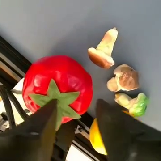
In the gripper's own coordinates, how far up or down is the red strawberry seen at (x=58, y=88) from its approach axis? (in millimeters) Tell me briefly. A correction of 7mm up.
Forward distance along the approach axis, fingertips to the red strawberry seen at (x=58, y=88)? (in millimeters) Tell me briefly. About 19mm, forward only.
